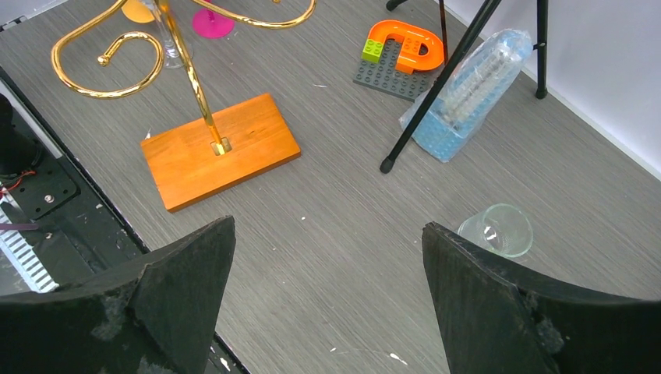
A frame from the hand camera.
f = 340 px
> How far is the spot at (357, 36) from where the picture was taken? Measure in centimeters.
64.3
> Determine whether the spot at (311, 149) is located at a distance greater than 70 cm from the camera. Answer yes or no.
no
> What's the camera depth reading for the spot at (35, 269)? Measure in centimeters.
44.4
